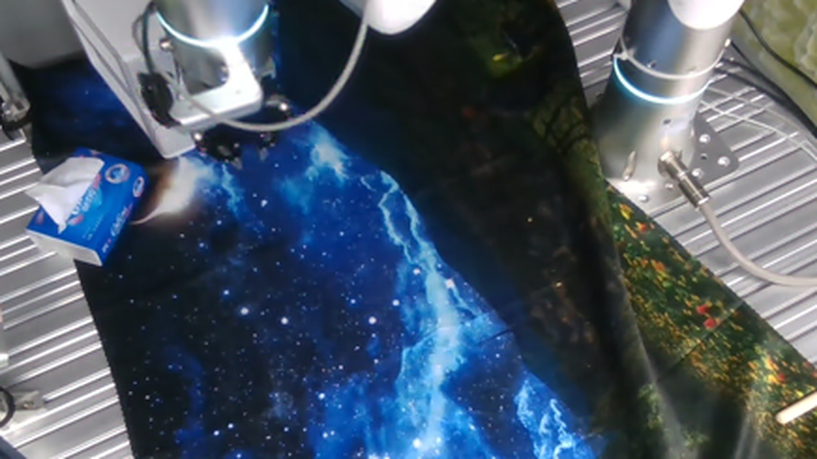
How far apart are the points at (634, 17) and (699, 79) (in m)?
0.11
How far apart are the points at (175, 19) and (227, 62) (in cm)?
6.7
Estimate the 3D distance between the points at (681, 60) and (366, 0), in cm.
45.4
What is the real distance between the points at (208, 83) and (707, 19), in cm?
54.5
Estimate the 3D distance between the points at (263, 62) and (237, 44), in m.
0.06
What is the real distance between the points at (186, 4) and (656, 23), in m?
0.54
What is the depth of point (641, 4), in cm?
100.0
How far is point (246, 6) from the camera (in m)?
0.73
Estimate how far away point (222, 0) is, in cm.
70.8
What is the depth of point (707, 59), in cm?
102.3
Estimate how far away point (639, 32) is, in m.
1.02
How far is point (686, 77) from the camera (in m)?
1.04
